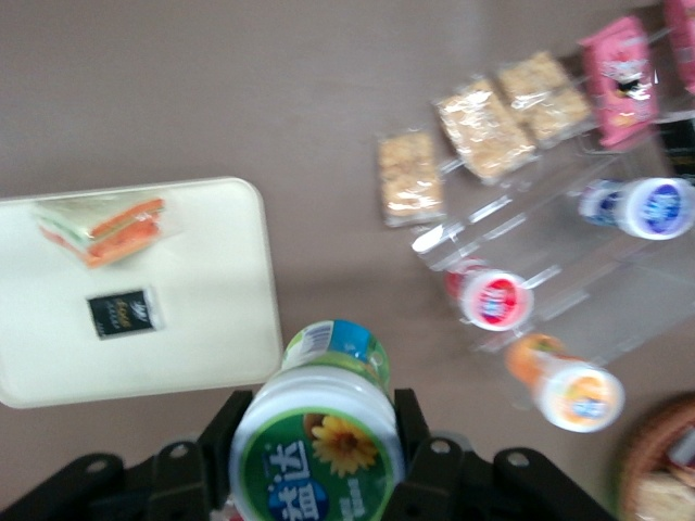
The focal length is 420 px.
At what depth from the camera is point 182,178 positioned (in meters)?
0.510

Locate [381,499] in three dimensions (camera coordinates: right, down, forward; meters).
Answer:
(0.009, 0.070, 0.122)

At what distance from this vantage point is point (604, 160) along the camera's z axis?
520 millimetres

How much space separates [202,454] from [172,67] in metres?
0.500

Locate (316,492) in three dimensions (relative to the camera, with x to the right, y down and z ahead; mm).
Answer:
(-10, 68, 121)

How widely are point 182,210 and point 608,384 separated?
479mm

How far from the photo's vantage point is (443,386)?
574 mm

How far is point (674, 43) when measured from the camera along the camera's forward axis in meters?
0.494

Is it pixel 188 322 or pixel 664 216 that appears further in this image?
pixel 188 322

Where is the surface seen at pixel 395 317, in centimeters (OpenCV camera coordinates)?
(5.7, 7.4, 55.3)

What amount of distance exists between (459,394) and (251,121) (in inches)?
17.76

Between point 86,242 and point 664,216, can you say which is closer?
point 664,216

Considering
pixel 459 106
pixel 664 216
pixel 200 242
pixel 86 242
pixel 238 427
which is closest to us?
pixel 238 427

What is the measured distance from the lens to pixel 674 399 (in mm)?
592

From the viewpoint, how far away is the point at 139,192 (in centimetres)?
50.4

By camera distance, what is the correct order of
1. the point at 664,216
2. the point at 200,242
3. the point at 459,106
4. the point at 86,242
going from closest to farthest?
the point at 664,216
the point at 86,242
the point at 459,106
the point at 200,242

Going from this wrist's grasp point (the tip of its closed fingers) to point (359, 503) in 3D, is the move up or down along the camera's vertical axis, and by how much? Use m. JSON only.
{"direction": "down", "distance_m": 0.018}

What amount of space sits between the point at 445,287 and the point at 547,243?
0.143 metres

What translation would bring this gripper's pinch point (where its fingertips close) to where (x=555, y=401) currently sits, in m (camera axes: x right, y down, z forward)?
(0.169, 0.056, 0.170)

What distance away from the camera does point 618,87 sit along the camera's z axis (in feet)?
1.455

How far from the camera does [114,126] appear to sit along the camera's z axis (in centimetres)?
49.6

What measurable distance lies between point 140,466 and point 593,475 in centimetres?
70.1

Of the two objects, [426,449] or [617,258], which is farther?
[617,258]

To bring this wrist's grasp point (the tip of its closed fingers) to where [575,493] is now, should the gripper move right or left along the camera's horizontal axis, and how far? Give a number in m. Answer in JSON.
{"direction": "right", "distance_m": 0.057}

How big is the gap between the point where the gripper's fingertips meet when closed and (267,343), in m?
0.410

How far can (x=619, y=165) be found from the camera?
522 millimetres

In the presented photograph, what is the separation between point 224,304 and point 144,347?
0.399 feet
